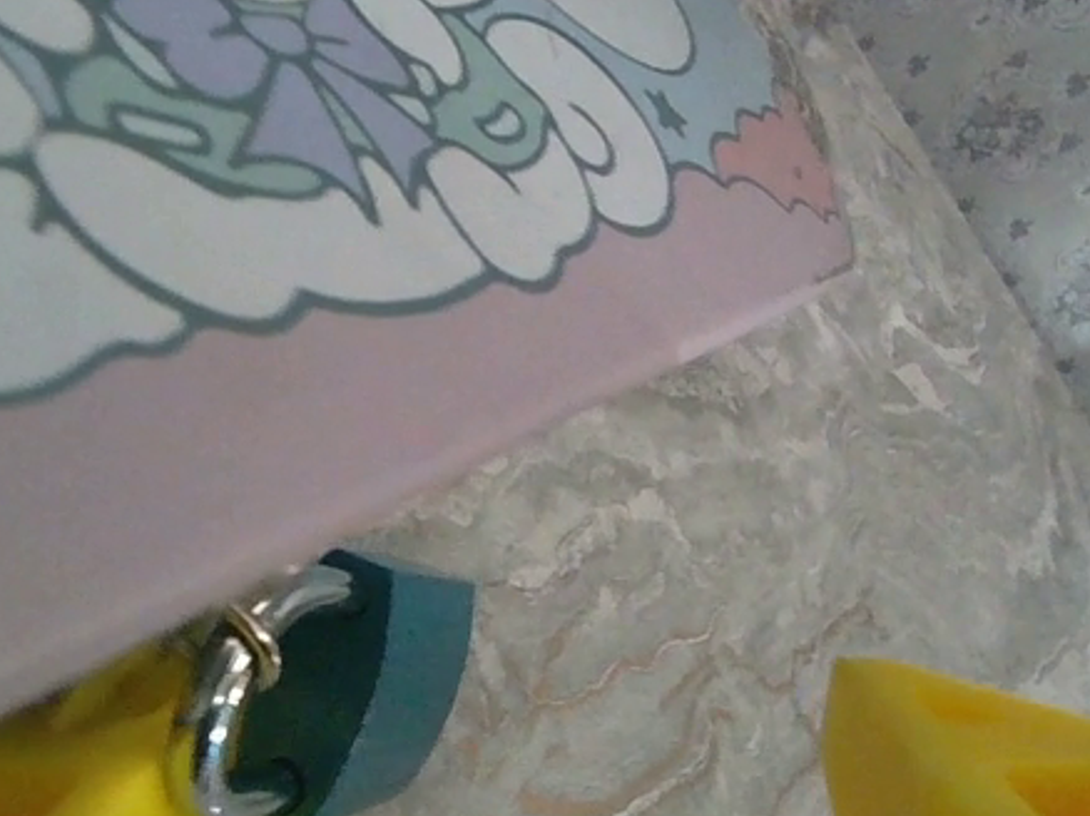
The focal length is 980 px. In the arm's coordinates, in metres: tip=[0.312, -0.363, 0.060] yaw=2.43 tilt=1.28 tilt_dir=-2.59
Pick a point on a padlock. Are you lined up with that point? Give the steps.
Padlock: pixel (332, 690)
Going straight down, the gripper lands at: (294, 804)
Error right in the picture ≈ -0.019 m (as if seen from straight overhead; perspective puts the point's pixel right of the landing spot)
Error up in the picture ≈ -0.001 m
Picture right, in the arm's axes = (cos(yaw), sin(yaw)) = (cos(2.43), sin(2.43)) = (-0.757, 0.653)
Picture up, in the arm's axes = (-sin(yaw), cos(yaw)) = (-0.653, -0.757)
Move = error right × picture right + error up × picture up = -0.019 × (-0.757, 0.653) + (-0.001) × (-0.653, -0.757) = (0.015, -0.012) m
New position = tip + move = (0.312, -0.363) + (0.015, -0.012) = (0.327, -0.375) m
Length of the move = √(0.015² + (-0.012)²) = 0.019 m
Lined up (within 0.02 m)? 0.019 < 0.02, so yes
